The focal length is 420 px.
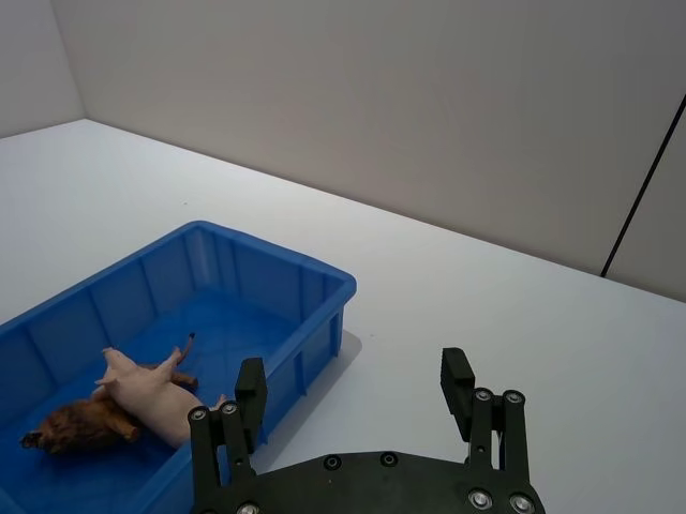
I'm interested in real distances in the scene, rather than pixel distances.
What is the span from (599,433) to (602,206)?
244 mm

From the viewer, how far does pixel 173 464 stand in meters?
0.205

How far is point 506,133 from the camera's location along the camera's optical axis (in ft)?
1.501

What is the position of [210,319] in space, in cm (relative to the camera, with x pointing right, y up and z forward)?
(-11.9, -5.7, 38.8)

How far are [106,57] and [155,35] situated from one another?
147 millimetres

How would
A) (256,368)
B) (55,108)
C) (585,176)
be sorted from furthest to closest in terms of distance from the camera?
(55,108), (585,176), (256,368)

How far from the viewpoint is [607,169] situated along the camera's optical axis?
0.424m

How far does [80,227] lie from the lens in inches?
20.46

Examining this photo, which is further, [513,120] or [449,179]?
[449,179]

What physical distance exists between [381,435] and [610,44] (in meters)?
0.391

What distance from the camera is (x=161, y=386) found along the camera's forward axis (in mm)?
274

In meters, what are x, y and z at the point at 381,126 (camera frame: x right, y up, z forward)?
(0.051, 0.164, 0.529)

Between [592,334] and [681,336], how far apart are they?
0.083 metres

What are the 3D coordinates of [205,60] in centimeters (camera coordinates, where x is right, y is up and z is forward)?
(-19.9, 29.1, 61.8)

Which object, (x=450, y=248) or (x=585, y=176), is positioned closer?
(x=585, y=176)

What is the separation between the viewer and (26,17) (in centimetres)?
69.6

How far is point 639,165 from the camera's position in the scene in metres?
0.407

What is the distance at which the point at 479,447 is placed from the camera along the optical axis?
0.435 feet

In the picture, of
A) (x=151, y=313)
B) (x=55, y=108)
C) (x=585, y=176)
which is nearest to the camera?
(x=151, y=313)

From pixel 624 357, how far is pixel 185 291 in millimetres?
404

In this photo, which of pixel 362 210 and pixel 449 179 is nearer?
pixel 449 179

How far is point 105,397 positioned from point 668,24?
20.46 inches

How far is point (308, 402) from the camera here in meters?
0.322
